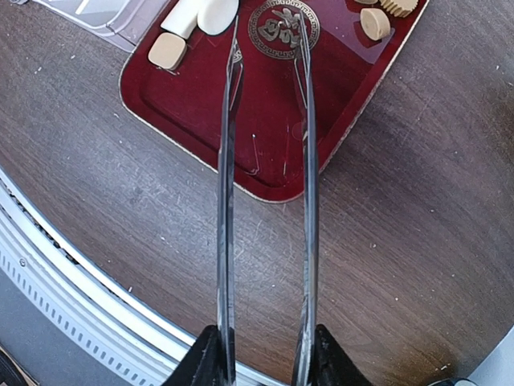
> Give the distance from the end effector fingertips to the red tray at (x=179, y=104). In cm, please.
17.2
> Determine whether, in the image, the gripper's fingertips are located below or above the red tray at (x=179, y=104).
below
